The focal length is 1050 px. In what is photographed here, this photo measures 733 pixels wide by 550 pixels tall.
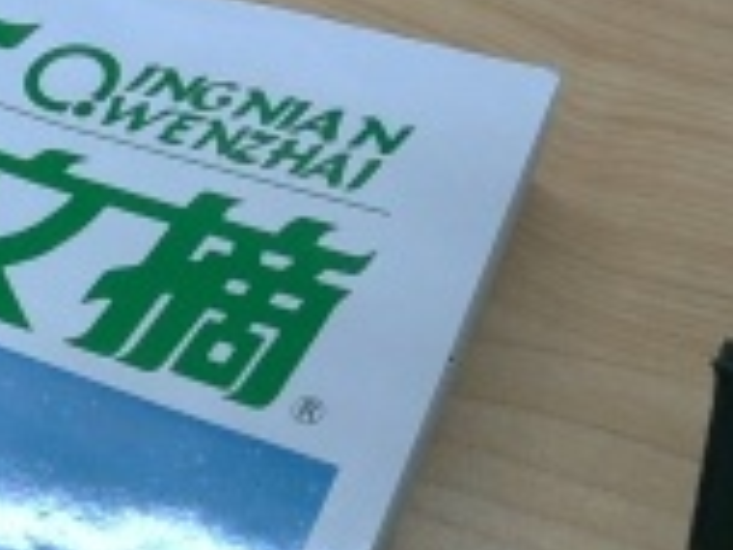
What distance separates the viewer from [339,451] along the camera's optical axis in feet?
0.417

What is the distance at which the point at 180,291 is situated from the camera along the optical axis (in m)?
0.140

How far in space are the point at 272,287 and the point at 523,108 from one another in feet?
0.160

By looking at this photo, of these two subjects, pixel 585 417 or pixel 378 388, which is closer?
pixel 378 388

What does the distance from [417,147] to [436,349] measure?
0.035 metres

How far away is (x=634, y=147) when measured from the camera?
7.53 inches

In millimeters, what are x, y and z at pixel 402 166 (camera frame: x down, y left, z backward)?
(-15, -5, -154)

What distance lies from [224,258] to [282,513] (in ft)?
0.126

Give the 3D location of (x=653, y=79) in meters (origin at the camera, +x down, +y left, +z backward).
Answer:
(-0.035, -0.051, -0.201)

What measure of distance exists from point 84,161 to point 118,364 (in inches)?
1.43

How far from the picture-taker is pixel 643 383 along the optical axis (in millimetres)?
163

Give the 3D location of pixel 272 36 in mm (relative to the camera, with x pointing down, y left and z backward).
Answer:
(-38, 16, -170)

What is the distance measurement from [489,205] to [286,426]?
4.5 centimetres

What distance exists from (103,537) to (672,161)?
0.120 m

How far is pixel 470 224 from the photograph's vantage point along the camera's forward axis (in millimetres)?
149

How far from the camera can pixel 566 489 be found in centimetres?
15.2

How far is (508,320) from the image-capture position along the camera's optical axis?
0.167m

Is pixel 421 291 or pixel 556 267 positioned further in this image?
pixel 556 267

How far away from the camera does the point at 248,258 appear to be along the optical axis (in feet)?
0.471

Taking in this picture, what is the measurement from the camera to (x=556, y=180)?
185 mm
